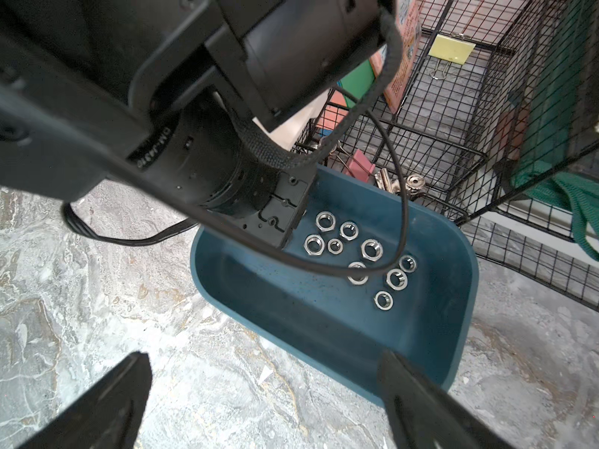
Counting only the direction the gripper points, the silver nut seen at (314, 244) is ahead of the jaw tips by 19.8 centimeters.
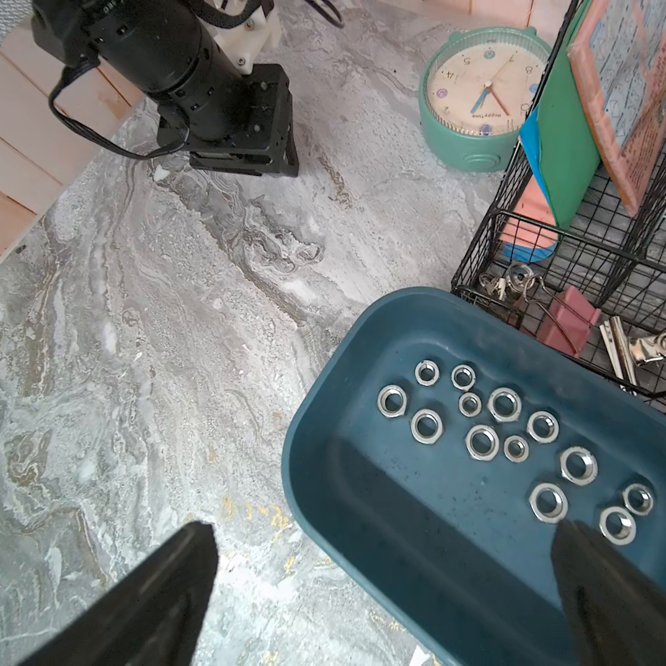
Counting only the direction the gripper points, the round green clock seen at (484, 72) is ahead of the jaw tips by 34.7 centimeters.
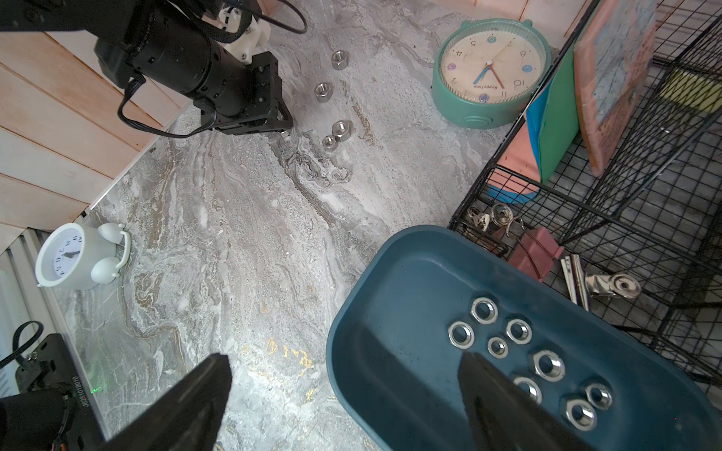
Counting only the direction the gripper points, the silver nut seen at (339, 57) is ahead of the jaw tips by 40.4 centimeters.
